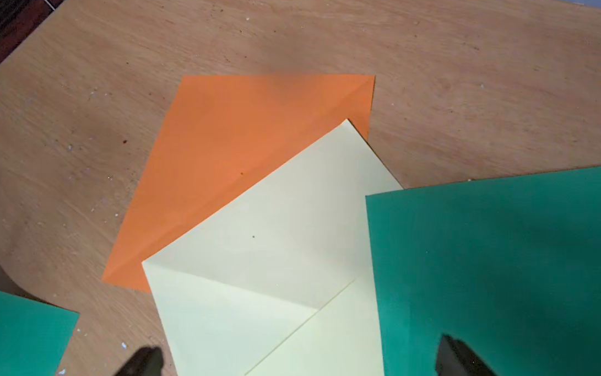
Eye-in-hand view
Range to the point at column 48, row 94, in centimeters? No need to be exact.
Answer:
It's 40 cm away.
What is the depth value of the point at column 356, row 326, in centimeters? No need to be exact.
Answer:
24 cm.
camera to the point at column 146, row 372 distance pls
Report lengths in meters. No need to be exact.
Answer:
Close to 0.09 m.
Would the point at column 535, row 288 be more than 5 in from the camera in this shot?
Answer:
yes
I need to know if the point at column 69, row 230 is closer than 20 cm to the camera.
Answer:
no
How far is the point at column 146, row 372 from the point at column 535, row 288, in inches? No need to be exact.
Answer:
About 9 in.
